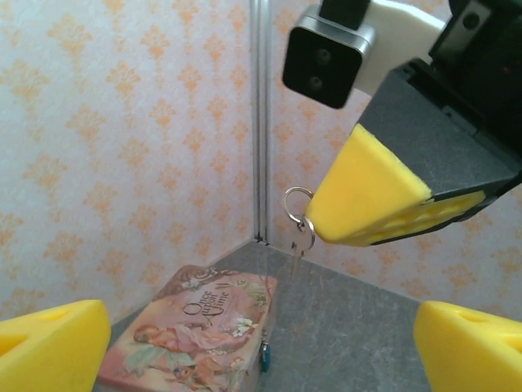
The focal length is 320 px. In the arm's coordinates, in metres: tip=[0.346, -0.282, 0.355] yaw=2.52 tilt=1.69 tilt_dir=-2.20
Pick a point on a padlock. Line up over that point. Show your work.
Padlock: pixel (264, 356)
Where the gripper would land: below the image
Offset right in the image ≈ 0.001 m
Offset up in the image ≈ 0.276 m
Image right, in the arm's axes = (cos(yaw), sin(yaw)) = (cos(2.52), sin(2.52)) = (-0.813, 0.582)
Image up, in the arm's axes = (-sin(yaw), cos(yaw)) = (-0.582, -0.813)
Move = offset right × image right + offset up × image up = 0.001 × (-0.813, 0.582) + 0.276 × (-0.582, -0.813) = (-0.161, -0.224) m
Goal = tip + move = (0.346, -0.282) + (-0.161, -0.224) = (0.185, -0.506) m
Length of the move = √((-0.161)² + (-0.224)²) = 0.276 m
Lined up before moving (within 0.02 m)? 0.276 ≥ 0.02, so no
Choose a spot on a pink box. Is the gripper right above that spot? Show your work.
Pink box: pixel (196, 335)
Where the gripper would land: below the image
Offset right in the image ≈ -0.089 m
Offset up in the image ≈ 0.268 m
Image right, in the arm's axes = (cos(yaw), sin(yaw)) = (cos(2.52), sin(2.52)) = (-0.813, 0.582)
Image up, in the arm's axes = (-sin(yaw), cos(yaw)) = (-0.582, -0.813)
Move = offset right × image right + offset up × image up = -0.089 × (-0.813, 0.582) + 0.268 × (-0.582, -0.813) = (-0.084, -0.270) m
Goal = tip + move = (0.346, -0.282) + (-0.084, -0.270) = (0.262, -0.552) m
Length of the move = √((-0.084)² + (-0.270)²) = 0.283 m
Lined up (within 0.02 m)? 0.283 ≥ 0.02, so no
